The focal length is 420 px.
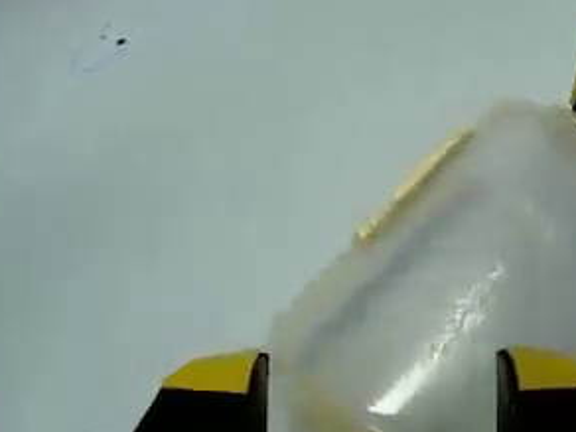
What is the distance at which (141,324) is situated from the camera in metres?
0.229

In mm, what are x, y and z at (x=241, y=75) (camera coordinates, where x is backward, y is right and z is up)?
(-323, -41, 110)

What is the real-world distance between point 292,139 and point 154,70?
0.531 feet

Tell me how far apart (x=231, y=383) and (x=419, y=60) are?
0.951 ft

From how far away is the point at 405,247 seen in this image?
8.91 inches

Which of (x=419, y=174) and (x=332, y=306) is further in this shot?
(x=419, y=174)

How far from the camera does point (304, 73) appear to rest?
1.025ft

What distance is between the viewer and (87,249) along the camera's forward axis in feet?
0.858

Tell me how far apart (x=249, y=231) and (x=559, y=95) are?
25.2 cm

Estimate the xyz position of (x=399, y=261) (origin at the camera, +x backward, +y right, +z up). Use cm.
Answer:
(-22.2, 6.0, -2.5)

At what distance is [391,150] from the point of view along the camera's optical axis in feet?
0.861

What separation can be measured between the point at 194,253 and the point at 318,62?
0.179 metres

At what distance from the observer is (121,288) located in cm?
24.3

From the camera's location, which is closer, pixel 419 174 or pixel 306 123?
pixel 419 174

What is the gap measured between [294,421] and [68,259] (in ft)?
0.592

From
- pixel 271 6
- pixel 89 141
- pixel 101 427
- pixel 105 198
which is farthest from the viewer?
pixel 271 6

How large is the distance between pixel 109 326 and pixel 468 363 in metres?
0.200

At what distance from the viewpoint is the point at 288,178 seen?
264 millimetres

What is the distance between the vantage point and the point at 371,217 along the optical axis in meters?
0.240

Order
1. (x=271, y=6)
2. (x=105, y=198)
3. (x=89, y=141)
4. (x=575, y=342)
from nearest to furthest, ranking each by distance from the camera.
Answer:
(x=575, y=342), (x=105, y=198), (x=89, y=141), (x=271, y=6)

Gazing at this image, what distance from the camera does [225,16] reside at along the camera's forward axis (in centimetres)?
37.6

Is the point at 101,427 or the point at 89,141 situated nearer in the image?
the point at 101,427

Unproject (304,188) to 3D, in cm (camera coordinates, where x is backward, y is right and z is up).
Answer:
(-25.8, 1.0, 1.7)
